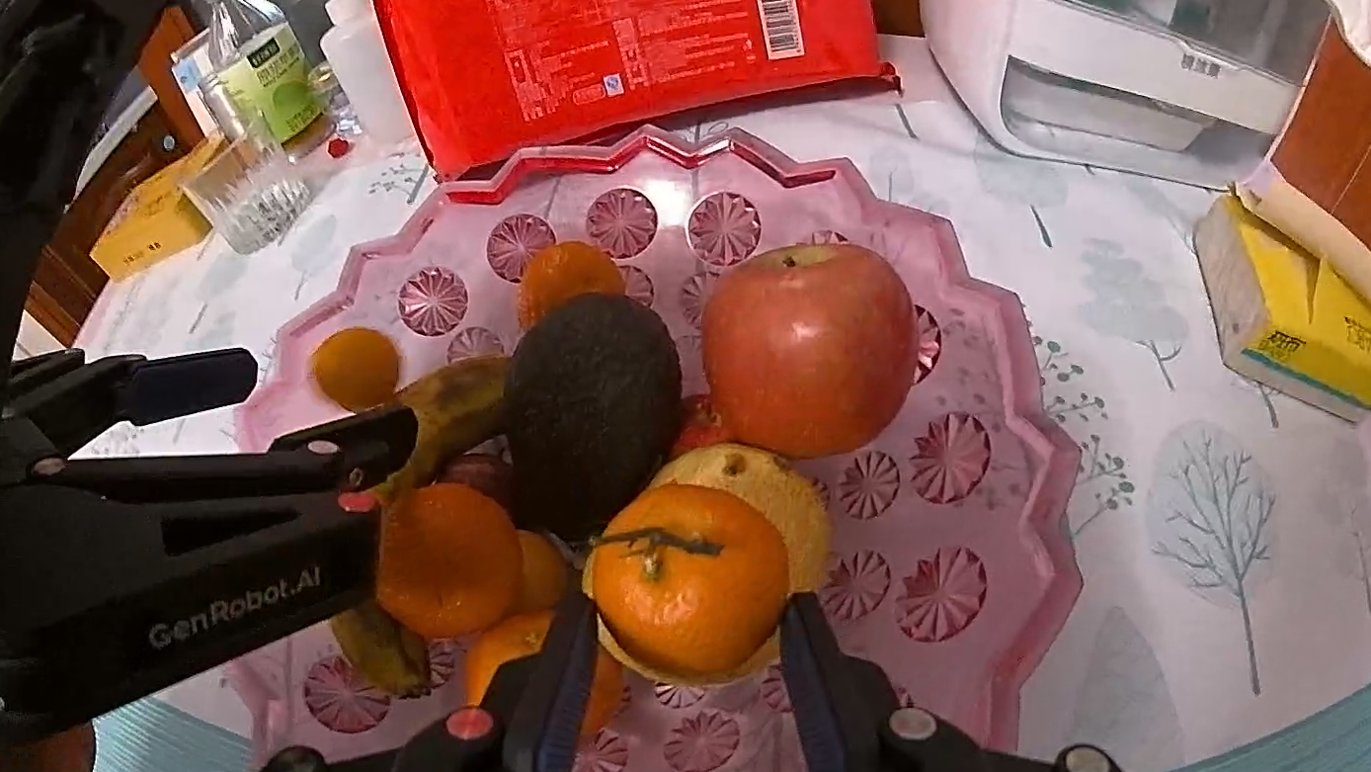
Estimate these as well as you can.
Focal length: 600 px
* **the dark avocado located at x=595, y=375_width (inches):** 2
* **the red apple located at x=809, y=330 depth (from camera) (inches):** 6
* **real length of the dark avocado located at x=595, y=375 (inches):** 3
